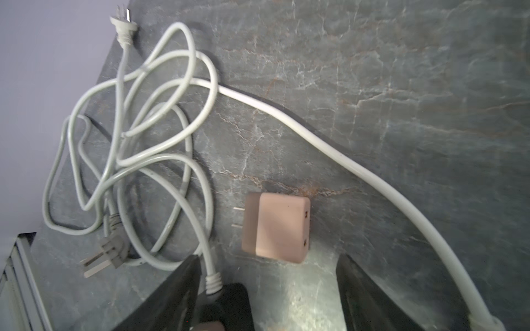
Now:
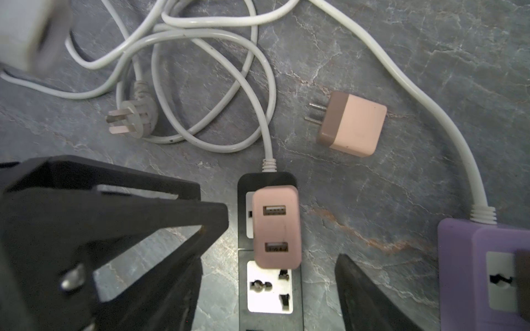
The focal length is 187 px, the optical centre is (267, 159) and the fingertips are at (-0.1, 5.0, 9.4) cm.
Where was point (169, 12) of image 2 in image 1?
[125, 150]
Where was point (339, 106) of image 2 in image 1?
[253, 211]
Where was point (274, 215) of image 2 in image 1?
out of view
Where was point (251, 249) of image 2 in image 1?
out of view
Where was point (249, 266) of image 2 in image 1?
out of view
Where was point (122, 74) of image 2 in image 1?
[103, 210]
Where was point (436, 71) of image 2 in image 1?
[368, 125]
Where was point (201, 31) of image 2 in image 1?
[146, 161]
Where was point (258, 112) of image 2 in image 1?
[196, 229]
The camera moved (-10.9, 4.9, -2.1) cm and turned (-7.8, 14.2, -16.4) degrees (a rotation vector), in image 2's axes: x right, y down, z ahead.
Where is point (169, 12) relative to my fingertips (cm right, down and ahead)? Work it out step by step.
In image 1: (125, 150)
Lens distortion: small
Without the rotation = (125, 150) rotated by (7.8, -14.2, 16.4) degrees = (42, 57)
Shift in x = 42 - 169 = -127 px
Pixels from centre = 42 - 267 = -225 px
Depth = (focal length * move right - pixels from centre * move ahead) / shift = (187 * (-10.9) - (-225) * (-2.1)) / (-127) = (-2038.3 - 472.5) / (-127) = -2510.8 / (-127) = 19.8 cm
Right of the camera ~ -10.4 cm
Down from the camera ~ -14.6 cm
From the fingertips = (right, down, depth) - fingertips = (-10.4, -14.6, 19.8) - (-0.1, 5.0, 9.4) = (-10.3, -19.6, 10.4) cm
Between the fingers? no
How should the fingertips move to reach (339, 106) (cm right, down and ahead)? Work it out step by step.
In image 1: (253, 211)
Lens distortion: small
Without the rotation = (253, 211) rotated by (7.8, -14.2, 16.4) degrees = (195, 174)
Shift in x = 195 - 339 = -144 px
Pixels from centre = 195 - 267 = -72 px
Depth = (focal length * move right - pixels from centre * move ahead) / shift = (187 * (-10.9) - (-72) * (-2.1)) / (-144) = (-2038.3 - 151.2) / (-144) = -2189.5 / (-144) = 15.2 cm
Right of the camera ~ 5.9 cm
Down from the camera ~ -4.1 cm
From the fingertips = (right, down, depth) - fingertips = (5.9, -4.1, 15.2) - (-0.1, 5.0, 9.4) = (6.0, -9.1, 5.8) cm
Between the fingers? no
